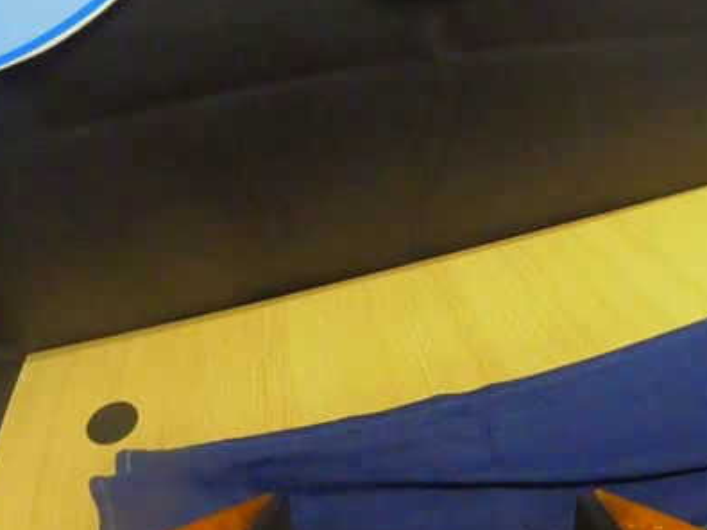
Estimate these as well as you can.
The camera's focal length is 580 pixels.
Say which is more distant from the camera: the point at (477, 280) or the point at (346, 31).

The point at (477, 280).

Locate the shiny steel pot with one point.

I don't see the shiny steel pot anywhere in the frame.

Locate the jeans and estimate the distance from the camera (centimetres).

(575, 437), 37.0cm

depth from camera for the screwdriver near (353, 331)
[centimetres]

I don't see a screwdriver.

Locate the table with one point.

(453, 328)

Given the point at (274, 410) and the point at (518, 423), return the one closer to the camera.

The point at (518, 423).

